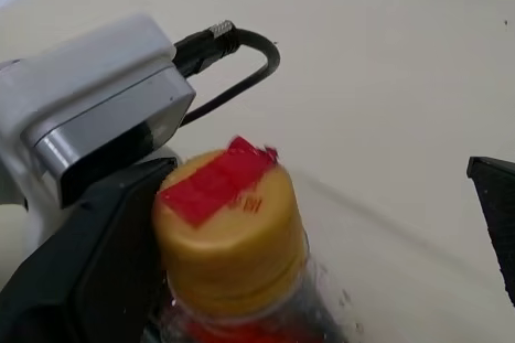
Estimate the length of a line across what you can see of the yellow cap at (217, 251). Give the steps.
Physical span: about 2.9 cm
Edge pixels: (164, 266), (302, 228)
Apparent span = sqrt((302 - 164)^2 + (266 - 228)^2) = 143 px
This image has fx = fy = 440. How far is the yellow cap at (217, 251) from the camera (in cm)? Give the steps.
Distance = focal length * physical span / apparent span = 440 * 2.9 / 143 = 8.9 cm
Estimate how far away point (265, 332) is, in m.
0.097
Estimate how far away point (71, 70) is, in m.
0.110
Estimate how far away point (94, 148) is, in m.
0.109
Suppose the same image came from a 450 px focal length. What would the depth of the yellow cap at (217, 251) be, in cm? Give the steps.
Distance = focal length * physical span / apparent span = 450 * 2.9 / 143 = 9.1 cm
